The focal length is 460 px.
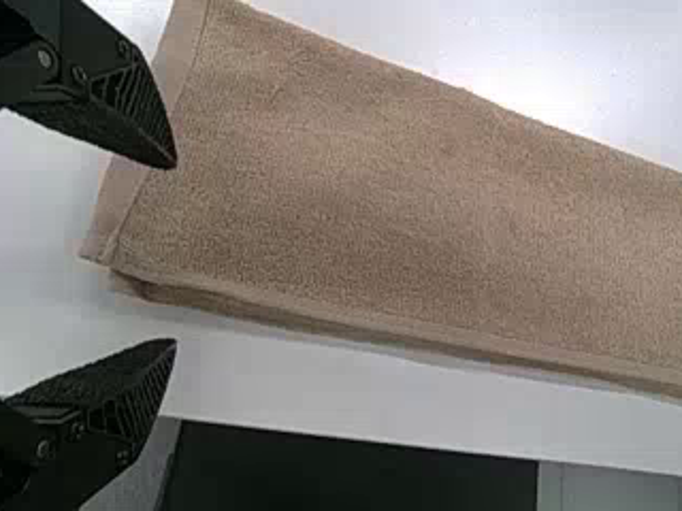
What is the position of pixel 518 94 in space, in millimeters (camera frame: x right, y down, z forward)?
(126, -114, 323)

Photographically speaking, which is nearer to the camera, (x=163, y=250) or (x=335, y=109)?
(x=163, y=250)

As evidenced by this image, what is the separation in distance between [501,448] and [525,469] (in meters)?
0.628

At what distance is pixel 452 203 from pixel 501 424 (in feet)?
0.428

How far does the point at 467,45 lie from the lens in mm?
317

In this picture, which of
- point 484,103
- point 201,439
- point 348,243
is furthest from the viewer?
point 201,439

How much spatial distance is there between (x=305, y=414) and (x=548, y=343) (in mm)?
155

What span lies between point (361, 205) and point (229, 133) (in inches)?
3.14

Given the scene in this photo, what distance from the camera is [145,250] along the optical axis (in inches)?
8.46

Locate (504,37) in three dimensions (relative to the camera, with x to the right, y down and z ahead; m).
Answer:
(0.119, -0.159, 0.332)

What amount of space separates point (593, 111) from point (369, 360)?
0.263 m

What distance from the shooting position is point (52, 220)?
8.27 inches

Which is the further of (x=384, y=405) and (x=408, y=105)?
(x=408, y=105)

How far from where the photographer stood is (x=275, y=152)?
24.7 cm

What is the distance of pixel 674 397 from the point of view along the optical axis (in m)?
0.312

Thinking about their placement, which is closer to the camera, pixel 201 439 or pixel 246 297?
pixel 246 297

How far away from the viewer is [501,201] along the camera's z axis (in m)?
0.289

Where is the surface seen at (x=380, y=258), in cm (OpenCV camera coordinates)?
(2.2, 0.2, 25.6)

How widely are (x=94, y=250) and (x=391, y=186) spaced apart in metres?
0.154

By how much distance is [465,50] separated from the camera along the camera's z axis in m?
0.316

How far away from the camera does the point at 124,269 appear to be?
21.0cm

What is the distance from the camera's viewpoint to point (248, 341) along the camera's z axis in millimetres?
224

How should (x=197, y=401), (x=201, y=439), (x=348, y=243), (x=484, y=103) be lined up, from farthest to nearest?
(x=201, y=439) > (x=484, y=103) > (x=348, y=243) > (x=197, y=401)
